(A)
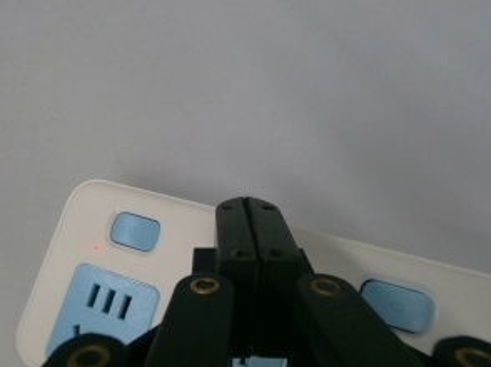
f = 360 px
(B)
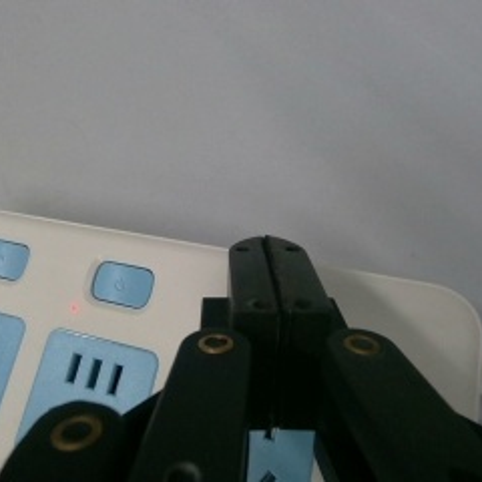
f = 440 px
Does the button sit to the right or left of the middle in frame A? left
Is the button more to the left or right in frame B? left
